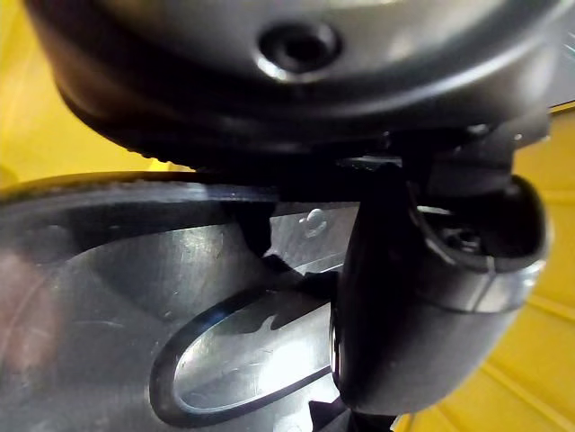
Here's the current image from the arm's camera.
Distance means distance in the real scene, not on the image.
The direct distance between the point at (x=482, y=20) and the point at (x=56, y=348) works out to 4.4 in.
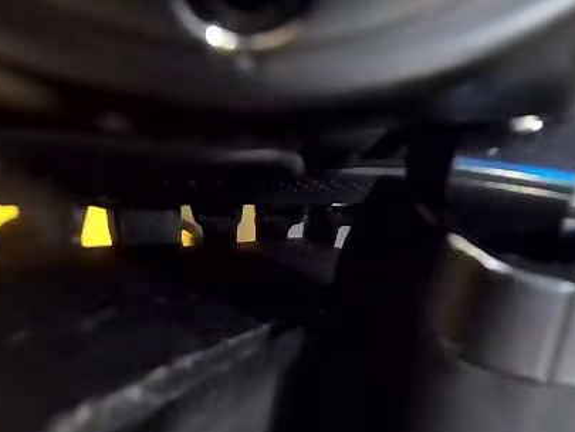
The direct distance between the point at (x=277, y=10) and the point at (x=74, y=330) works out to 1.9 in.
